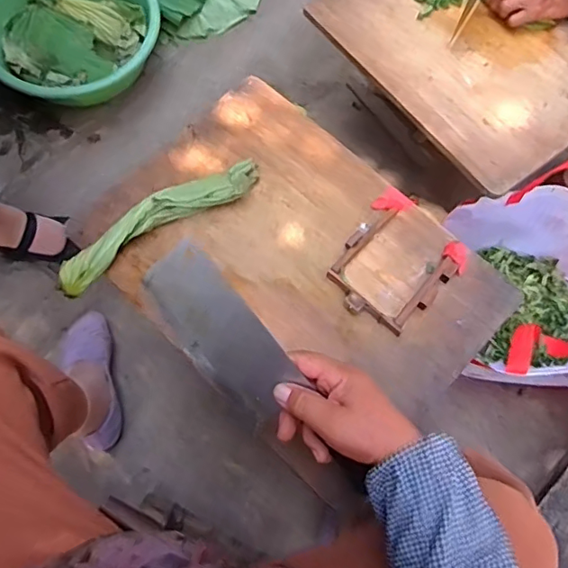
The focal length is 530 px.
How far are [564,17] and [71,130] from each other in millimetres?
966

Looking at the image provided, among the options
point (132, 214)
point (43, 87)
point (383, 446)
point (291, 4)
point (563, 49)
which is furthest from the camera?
point (291, 4)

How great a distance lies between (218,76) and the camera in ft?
3.819

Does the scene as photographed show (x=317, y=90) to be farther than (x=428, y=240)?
Yes

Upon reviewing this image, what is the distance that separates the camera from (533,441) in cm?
96.8

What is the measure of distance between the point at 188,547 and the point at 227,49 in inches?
40.48

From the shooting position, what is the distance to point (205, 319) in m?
0.486

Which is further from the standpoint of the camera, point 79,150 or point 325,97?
point 325,97

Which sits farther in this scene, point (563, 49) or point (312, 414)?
point (563, 49)

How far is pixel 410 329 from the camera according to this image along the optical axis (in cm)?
61.0

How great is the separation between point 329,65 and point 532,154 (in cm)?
59.3

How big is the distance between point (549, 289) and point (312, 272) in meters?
0.622

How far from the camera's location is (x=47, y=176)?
1116 millimetres

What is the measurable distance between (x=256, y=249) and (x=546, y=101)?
58.5cm

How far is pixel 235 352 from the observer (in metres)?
0.489

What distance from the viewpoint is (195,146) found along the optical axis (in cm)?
70.1

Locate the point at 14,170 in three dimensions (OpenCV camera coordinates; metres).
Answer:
(-0.562, -0.237, 1.098)

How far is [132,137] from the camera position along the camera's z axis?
113.3 centimetres

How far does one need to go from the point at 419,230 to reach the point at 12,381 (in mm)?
518

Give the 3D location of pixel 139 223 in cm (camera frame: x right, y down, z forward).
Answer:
(-17.7, -7.4, 64.2)

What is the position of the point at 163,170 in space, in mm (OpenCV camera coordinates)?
(-159, -149, 692)

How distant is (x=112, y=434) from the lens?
0.947 meters

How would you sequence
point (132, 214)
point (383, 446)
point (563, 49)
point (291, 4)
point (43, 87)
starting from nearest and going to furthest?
point (383, 446), point (132, 214), point (563, 49), point (43, 87), point (291, 4)
